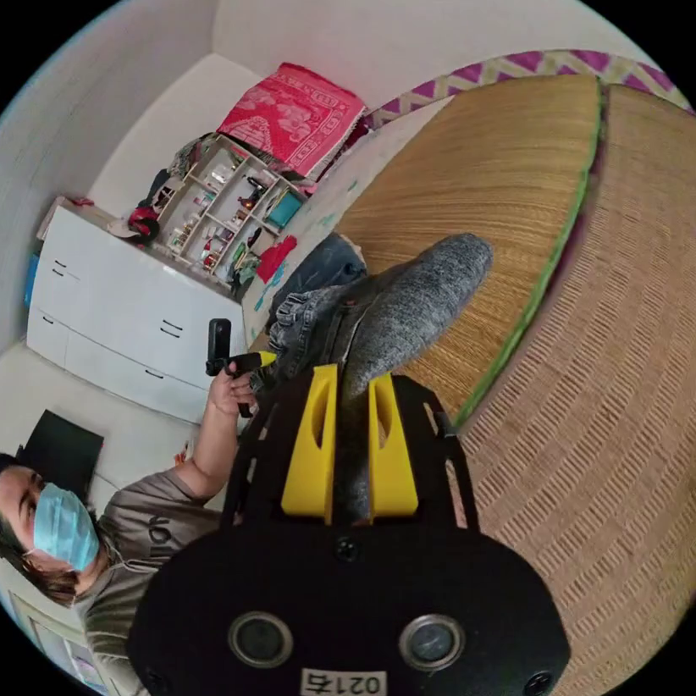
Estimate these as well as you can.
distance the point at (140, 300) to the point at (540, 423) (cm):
292
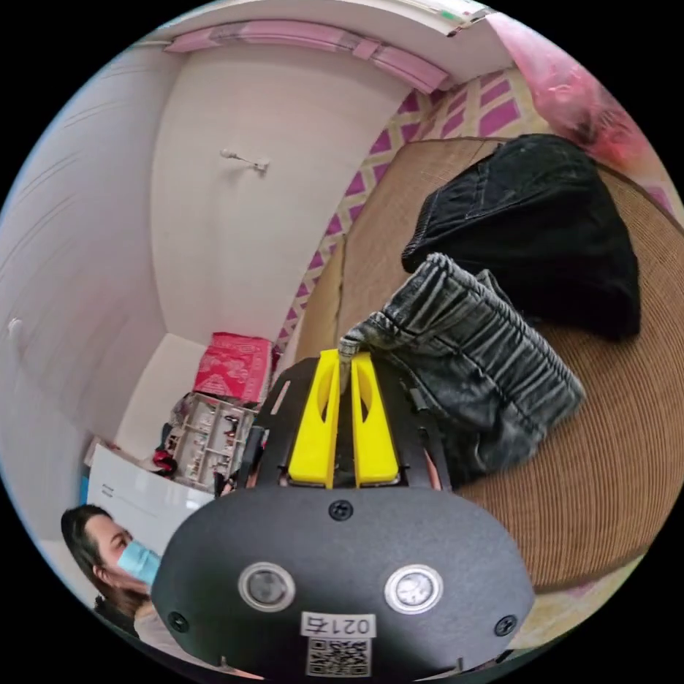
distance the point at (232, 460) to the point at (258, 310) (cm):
234
